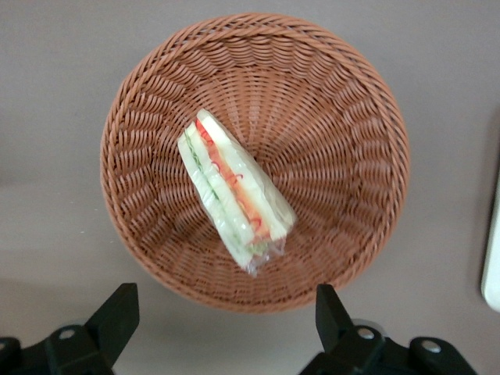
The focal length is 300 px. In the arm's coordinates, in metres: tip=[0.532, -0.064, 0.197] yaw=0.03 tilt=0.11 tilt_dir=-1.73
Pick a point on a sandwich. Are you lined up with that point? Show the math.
Sandwich: at (233, 183)
Spot straight below the gripper: (237, 235)
Offset right in the picture ≈ -0.004 m
Offset up in the picture ≈ 0.033 m
Picture right, in the arm's axes = (cos(yaw), sin(yaw)) = (cos(0.03), sin(0.03)) = (1.000, 0.030)
Picture up, in the arm's axes = (-sin(yaw), cos(yaw)) = (-0.030, 1.000)
Move = offset right * picture right + offset up * picture up = -0.004 * (1.000, 0.030) + 0.033 * (-0.030, 1.000) = (-0.005, 0.033) m
New position = tip + move = (0.532, -0.064) + (-0.005, 0.033) = (0.527, -0.031) m
Distance to move = sqrt((-0.005)^2 + 0.033^2) = 0.033 m
Lined up (within 0.02 m)? 0.033 >= 0.02, so no
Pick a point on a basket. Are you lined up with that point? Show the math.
Basket: at (344, 155)
Spot straight below the gripper: (237, 235)
Offset right in the picture ≈ 0.107 m
Offset up in the picture ≈ 0.043 m
Picture right, in the arm's axes = (cos(yaw), sin(yaw)) = (cos(0.03), sin(0.03)) = (1.000, 0.030)
Picture up, in the arm's axes = (-sin(yaw), cos(yaw)) = (-0.030, 1.000)
Move = offset right * picture right + offset up * picture up = 0.107 * (1.000, 0.030) + 0.043 * (-0.030, 1.000) = (0.106, 0.046) m
New position = tip + move = (0.532, -0.064) + (0.106, 0.046) = (0.638, -0.018) m
Distance to move = sqrt(0.106^2 + 0.046^2) = 0.116 m
Lined up (within 0.02 m)? 0.116 >= 0.02, so no
